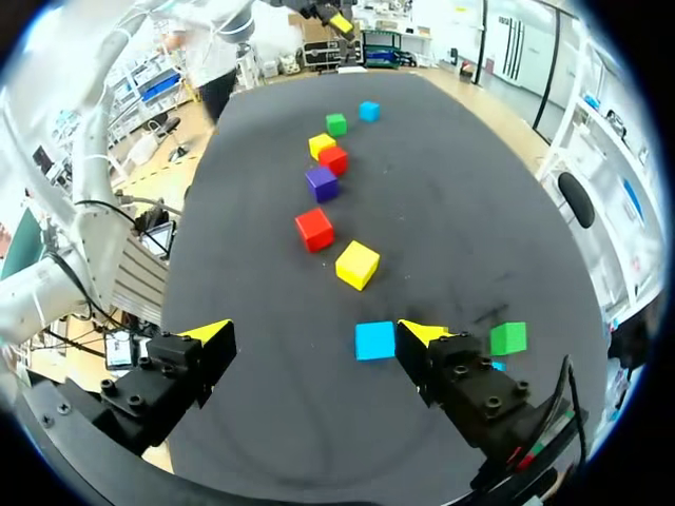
Q: distance between the surface at x=446, y=173 and the surface at x=434, y=299? No need to be exact.

Best guess: 0.21 m.

Which object has the greater depth, the blue cube located at x=374, y=342 or the surface at x=417, y=103?

The surface at x=417, y=103 lies farther out.

What's the depth to the surface at x=446, y=173? No need to be exact.

About 0.30 m.

Which is the more distant of the surface at x=281, y=247 and the surface at x=240, y=392?

The surface at x=281, y=247 lies farther out.

